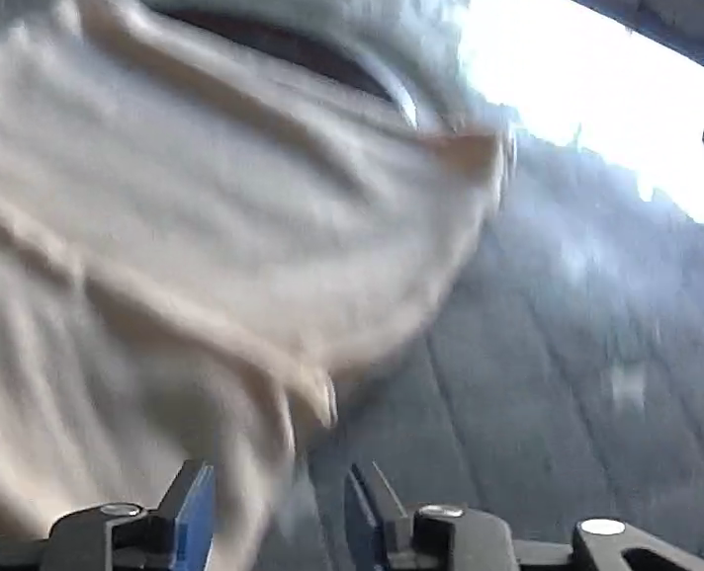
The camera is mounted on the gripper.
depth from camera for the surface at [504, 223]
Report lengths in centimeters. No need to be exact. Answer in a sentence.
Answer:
The surface at [504, 223] is at a depth of 35 cm.
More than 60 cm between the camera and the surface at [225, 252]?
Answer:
no
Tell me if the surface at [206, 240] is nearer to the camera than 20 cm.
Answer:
no
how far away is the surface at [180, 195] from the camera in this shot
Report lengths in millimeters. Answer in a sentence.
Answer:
The depth of the surface at [180, 195] is 314 mm.
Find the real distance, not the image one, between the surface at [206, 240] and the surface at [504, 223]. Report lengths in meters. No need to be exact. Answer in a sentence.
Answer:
In the real scene, the surface at [206, 240] and the surface at [504, 223] are separated by 0.14 m, point to point.
